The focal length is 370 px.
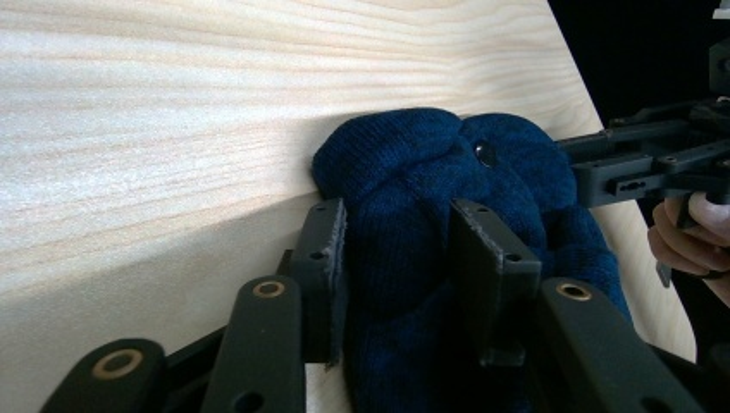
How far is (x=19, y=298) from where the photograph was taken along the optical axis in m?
0.067

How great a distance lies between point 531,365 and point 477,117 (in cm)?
12.9

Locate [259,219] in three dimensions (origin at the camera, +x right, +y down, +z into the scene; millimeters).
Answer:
(-28, 4, 102)

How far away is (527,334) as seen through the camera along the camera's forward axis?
7.0cm

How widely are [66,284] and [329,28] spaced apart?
12.0 cm

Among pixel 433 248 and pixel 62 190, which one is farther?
pixel 433 248

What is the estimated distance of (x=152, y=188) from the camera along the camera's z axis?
0.086m

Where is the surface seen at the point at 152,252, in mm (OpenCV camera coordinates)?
(-47, 10, 82)

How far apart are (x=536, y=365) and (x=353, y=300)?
4.3 centimetres

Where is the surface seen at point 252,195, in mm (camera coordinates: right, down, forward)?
(-31, -3, 102)

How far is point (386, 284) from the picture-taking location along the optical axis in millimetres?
90

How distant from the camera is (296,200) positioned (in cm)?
10.9

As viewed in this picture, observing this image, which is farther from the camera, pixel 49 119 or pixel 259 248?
pixel 259 248

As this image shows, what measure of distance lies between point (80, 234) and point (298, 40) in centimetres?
9.3

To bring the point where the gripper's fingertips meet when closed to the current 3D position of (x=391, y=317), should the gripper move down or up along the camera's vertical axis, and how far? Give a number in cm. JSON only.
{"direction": "down", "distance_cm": 2.0}

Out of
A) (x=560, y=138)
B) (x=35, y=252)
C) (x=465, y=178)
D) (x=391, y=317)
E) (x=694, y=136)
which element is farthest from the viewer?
(x=560, y=138)

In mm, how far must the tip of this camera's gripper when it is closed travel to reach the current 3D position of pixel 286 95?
56

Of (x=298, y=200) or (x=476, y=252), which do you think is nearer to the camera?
(x=476, y=252)

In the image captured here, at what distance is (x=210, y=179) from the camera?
0.315ft

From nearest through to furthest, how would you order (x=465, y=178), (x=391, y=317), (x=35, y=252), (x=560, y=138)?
(x=35, y=252) < (x=391, y=317) < (x=465, y=178) < (x=560, y=138)

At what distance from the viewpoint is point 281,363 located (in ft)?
0.163

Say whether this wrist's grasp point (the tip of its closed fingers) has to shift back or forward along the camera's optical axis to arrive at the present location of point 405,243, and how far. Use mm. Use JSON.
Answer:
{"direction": "back", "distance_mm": 20}

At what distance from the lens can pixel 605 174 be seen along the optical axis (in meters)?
0.186

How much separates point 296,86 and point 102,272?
3.12 inches

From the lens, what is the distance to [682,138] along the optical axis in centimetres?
21.7

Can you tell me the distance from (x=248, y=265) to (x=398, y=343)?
0.042 metres

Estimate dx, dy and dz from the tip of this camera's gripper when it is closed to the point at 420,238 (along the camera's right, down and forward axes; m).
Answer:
(0.004, 0.002, -0.018)
